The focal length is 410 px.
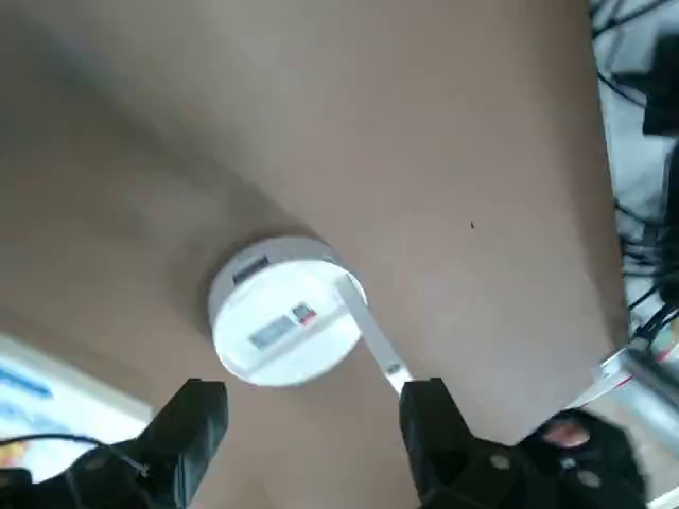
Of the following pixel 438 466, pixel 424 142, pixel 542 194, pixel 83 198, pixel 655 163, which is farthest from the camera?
pixel 655 163

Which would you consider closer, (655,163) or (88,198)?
(88,198)

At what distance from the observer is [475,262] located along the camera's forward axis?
1.285ft

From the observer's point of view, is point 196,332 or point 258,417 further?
point 258,417

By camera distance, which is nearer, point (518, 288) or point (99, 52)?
point (99, 52)

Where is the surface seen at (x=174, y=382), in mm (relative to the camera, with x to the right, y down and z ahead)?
(-138, 101, 334)

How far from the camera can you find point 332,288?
30.2 cm

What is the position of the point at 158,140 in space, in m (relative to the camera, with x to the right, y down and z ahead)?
(-0.109, -0.070, 0.241)

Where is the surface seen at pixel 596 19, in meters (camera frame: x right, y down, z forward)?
(0.190, -0.180, 0.305)

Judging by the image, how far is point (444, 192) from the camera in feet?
1.104

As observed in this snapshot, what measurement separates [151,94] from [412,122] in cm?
17.0

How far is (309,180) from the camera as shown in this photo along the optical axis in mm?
288

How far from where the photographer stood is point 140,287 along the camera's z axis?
0.283 meters

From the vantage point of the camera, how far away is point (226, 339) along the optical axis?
287mm

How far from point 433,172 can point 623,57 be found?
0.612 ft

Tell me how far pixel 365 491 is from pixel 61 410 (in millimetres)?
396

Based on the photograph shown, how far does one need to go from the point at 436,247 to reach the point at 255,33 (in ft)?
0.727

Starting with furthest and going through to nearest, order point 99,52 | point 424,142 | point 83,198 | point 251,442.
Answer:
1. point 251,442
2. point 424,142
3. point 83,198
4. point 99,52

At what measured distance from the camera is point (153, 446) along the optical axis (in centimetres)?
10.1

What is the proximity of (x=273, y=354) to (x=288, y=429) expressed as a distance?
144mm

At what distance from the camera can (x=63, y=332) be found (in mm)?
279

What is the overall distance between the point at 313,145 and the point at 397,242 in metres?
0.113

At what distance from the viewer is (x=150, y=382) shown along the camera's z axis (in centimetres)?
32.6
